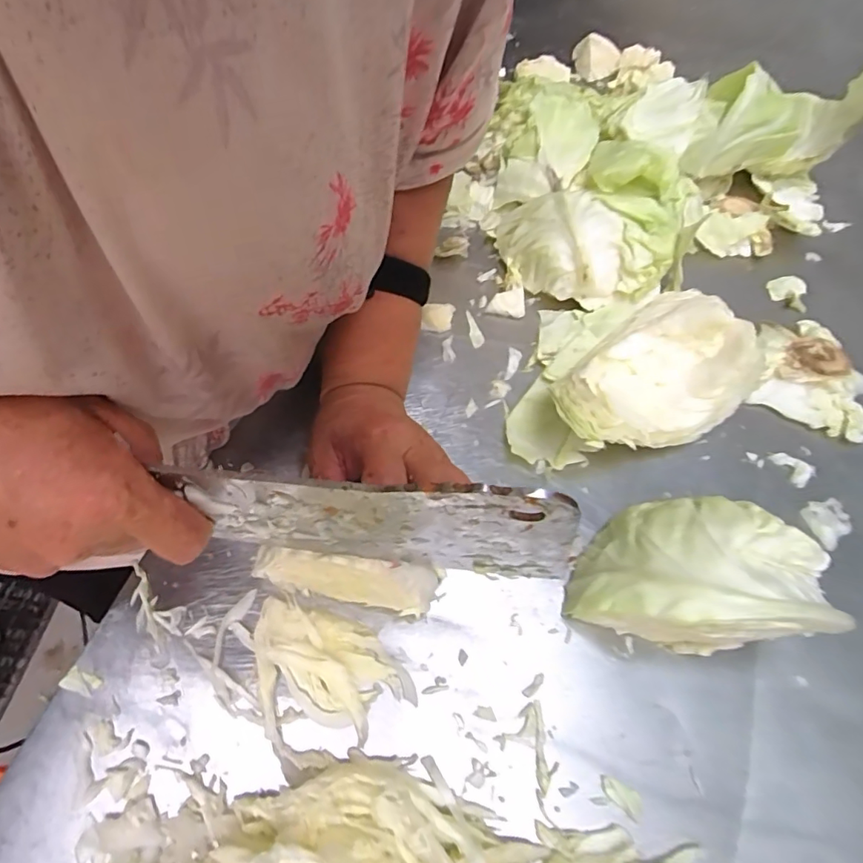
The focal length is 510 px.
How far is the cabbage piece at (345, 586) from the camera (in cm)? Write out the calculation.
Endpoints: (254, 563), (435, 594)
Actual size ≈ 10.4 cm
Apparent size = sqrt((435 - 254)^2 + (594 - 563)^2) = 184 px
Distance = focal length * actual size / apparent size = 510 * 10.4 / 184 = 28.8 cm
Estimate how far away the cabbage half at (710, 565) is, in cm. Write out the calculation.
Endpoints: (565, 614), (852, 616)
Actual size ≈ 16.7 cm
Apparent size = sqrt((852 - 565)^2 + (616 - 614)^2) = 287 px
Distance = focal length * actual size / apparent size = 510 * 16.7 / 287 = 29.7 cm
